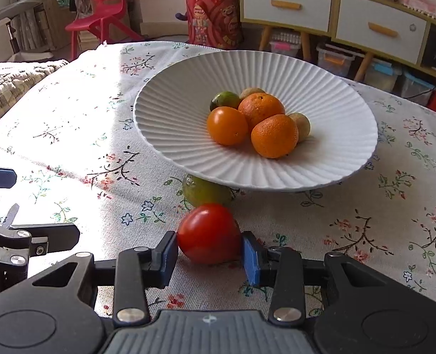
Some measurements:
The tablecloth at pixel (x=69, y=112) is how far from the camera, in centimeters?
28.4

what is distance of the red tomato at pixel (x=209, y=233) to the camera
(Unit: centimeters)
12.7

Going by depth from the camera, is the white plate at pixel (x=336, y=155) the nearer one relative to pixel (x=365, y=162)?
no

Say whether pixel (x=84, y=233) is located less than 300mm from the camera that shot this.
yes

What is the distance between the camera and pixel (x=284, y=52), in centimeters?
105.7

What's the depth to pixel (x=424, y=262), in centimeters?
14.8

